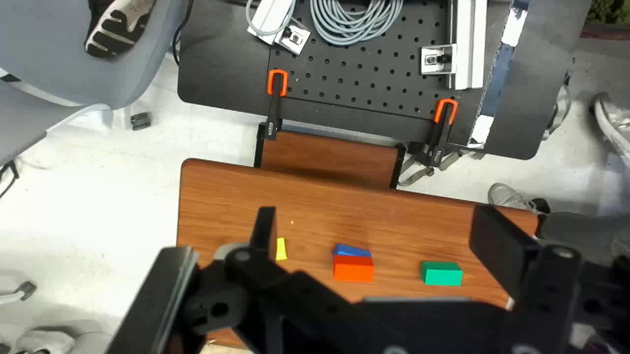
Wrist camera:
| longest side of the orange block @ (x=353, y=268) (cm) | 7 |
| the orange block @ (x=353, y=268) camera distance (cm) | 58 |
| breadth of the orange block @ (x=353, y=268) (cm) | 4 |
